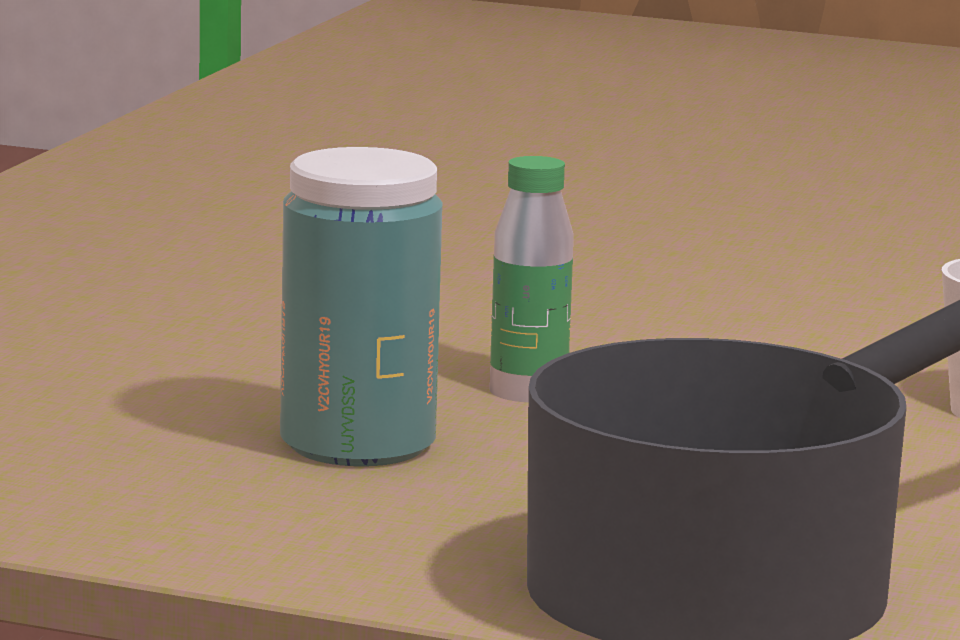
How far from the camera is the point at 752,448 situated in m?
1.579

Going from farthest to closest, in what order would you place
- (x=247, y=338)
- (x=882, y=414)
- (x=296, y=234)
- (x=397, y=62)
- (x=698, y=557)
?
(x=397, y=62) > (x=247, y=338) > (x=296, y=234) > (x=882, y=414) > (x=698, y=557)

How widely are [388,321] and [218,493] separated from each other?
12.0cm

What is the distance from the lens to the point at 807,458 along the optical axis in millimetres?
1418

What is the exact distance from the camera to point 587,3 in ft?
9.288

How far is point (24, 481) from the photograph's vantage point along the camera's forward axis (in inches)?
64.26

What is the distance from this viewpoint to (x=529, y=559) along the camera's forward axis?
4.929 feet

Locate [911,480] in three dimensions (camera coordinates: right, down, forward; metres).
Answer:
(0.218, 0.081, 1.674)

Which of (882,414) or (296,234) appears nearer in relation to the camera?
(882,414)

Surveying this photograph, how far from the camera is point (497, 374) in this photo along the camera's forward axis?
1784 mm

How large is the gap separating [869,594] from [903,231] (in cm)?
71.3

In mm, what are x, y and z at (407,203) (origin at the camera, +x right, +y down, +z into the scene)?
(-36, -58, 1636)

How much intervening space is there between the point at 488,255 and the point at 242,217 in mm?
176

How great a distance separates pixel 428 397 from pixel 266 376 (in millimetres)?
162

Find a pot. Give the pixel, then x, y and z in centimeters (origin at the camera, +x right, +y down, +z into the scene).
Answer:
(720,511), at (10.3, 8.2, 141.8)

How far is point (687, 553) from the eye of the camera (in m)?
1.426

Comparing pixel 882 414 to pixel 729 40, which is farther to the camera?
pixel 729 40

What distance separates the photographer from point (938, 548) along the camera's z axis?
5.183 ft
